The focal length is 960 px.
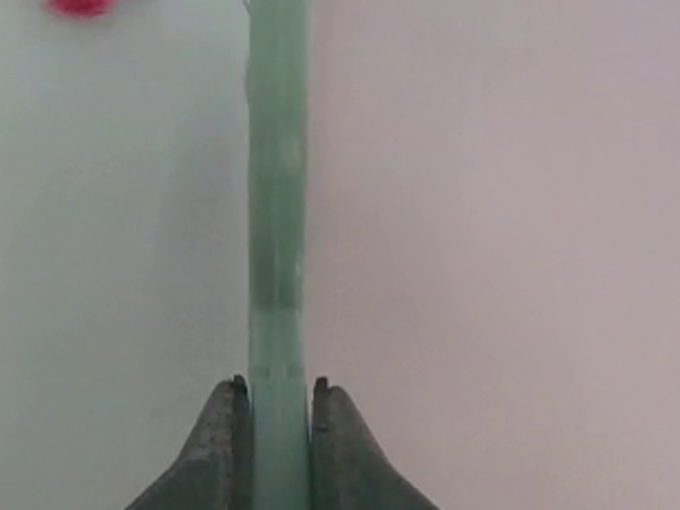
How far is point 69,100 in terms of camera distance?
0.34 metres

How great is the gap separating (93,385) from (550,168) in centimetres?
21.1

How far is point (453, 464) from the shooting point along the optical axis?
0.43 meters

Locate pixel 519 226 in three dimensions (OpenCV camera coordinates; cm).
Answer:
(7.8, -1.2, 42.1)

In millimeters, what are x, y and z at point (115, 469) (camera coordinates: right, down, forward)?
(-91, 86, 377)

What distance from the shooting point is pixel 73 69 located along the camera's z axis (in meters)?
0.34

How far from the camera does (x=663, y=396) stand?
385 mm

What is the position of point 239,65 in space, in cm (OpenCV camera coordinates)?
(-4.5, -8.3, 42.1)

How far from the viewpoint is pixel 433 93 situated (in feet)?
1.46

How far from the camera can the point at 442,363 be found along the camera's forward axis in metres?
0.44

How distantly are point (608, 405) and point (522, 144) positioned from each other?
0.12 metres

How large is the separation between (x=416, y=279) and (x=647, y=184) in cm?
11.1

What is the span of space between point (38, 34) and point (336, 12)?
186 mm

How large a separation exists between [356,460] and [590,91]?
32.8cm

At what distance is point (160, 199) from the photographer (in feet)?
1.26

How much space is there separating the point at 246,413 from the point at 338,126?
35.6 centimetres

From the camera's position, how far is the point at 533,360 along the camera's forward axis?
41.5 cm

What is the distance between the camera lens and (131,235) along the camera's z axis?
37.2 cm
